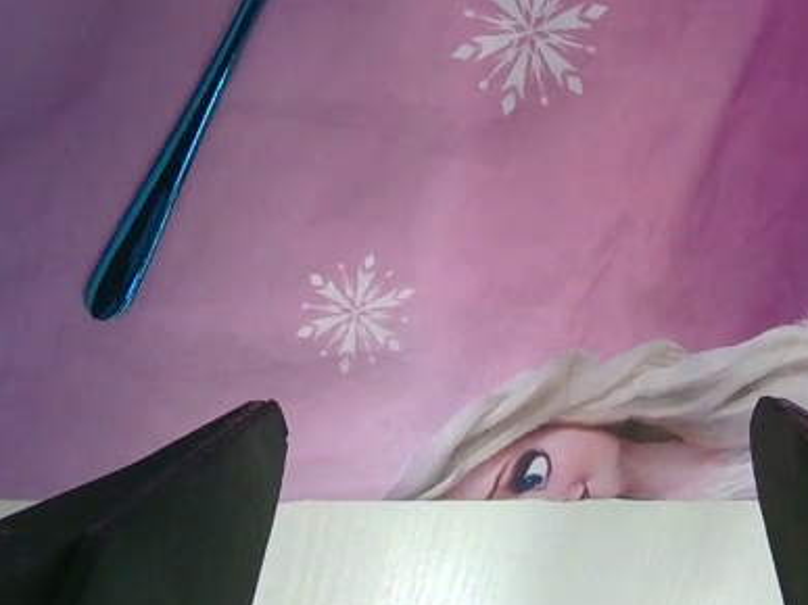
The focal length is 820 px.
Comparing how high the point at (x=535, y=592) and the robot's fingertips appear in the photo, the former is lower.
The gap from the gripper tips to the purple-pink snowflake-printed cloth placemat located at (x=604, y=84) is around 12.4 cm.
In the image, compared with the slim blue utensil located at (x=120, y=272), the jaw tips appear lower.
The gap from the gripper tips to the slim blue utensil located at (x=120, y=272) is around 12.8 cm.
